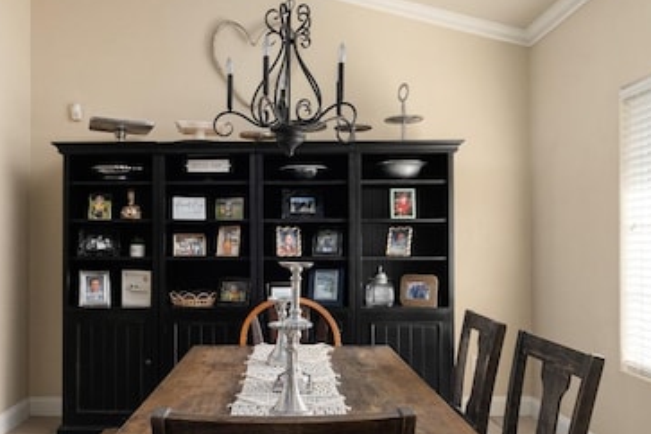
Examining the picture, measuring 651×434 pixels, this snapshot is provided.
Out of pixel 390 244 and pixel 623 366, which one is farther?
pixel 390 244

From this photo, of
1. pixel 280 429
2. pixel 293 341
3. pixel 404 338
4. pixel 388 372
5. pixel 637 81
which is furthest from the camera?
pixel 404 338

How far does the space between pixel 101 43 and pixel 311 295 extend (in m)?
2.43

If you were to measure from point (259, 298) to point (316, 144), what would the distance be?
1.10m

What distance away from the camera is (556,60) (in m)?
4.39

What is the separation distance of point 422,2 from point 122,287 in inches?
118

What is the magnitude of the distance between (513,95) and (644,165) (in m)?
1.55

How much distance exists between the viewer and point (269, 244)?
4391mm

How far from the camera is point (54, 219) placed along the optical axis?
4.47 metres

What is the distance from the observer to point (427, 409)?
196cm

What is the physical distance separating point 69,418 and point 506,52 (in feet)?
13.4

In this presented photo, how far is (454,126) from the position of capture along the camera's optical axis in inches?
187

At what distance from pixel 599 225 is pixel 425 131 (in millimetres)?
1436

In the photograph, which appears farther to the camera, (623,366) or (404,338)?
(404,338)

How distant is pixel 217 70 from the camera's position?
4.59m

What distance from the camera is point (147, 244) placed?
4362 millimetres

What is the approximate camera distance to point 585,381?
1682 millimetres

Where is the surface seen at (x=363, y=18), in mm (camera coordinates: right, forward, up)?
(267, 4713, 1477)

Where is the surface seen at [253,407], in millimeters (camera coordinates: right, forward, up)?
(-223, 1853, -588)

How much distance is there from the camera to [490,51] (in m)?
4.82

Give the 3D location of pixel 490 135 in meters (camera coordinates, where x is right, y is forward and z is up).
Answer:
(1.22, 4.77, 0.61)

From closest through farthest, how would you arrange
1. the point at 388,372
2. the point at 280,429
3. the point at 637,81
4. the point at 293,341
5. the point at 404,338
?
the point at 280,429 → the point at 293,341 → the point at 388,372 → the point at 637,81 → the point at 404,338
